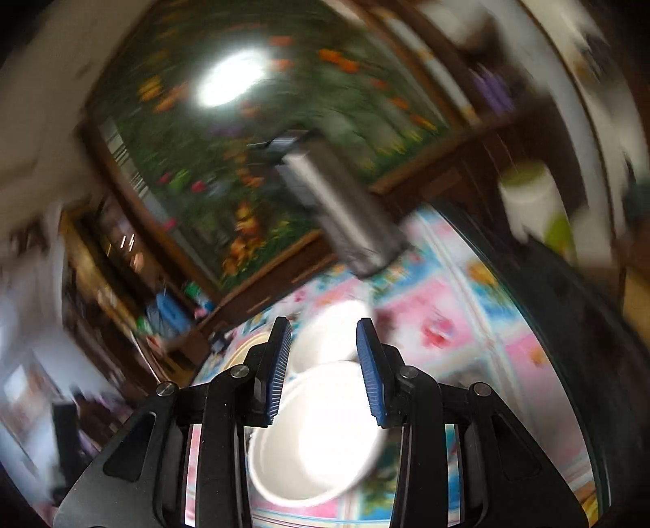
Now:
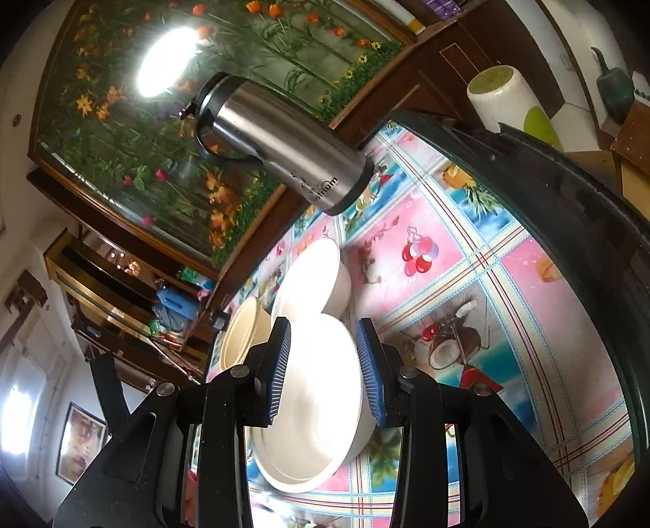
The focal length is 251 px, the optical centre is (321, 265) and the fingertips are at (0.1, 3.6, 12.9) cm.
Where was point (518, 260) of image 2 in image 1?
[519, 349]
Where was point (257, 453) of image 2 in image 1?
[252, 462]
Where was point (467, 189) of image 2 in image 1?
[488, 286]
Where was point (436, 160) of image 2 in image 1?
[466, 255]
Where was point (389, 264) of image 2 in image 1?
[409, 334]
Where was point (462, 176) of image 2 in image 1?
[486, 274]
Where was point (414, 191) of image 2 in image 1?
[443, 278]
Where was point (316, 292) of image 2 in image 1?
[337, 343]
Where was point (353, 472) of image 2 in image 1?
[343, 502]
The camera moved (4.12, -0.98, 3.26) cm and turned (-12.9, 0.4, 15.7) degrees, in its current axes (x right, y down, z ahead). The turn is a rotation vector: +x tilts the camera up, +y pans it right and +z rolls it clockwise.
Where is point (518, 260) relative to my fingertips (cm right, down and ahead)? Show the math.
Same point in image 1: (519, 349)
Lens distortion: too large to triangulate
Estimated depth ≈ 12.9 cm
Right of the camera ≈ 13.1 cm
Down from the camera ≈ -0.3 cm
Offset = (right, down, depth) - fingertips = (13.1, -0.3, 12.9) - (0.1, 3.6, 12.9) = (13.0, -3.9, 0.0) cm
Would closing now pinch that exact spot? no
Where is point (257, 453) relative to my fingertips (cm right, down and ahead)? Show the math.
Same point in image 1: (252, 462)
Lens distortion: too large to triangulate
Estimated depth ≈ 16.9 cm
Right of the camera ≈ -5.6 cm
Down from the camera ≈ 16.5 cm
Offset = (right, down, depth) - fingertips = (-5.6, 16.5, 16.9) - (0.1, 3.6, 12.9) = (-5.7, 12.9, 4.0) cm
Would closing now pinch that exact spot? no
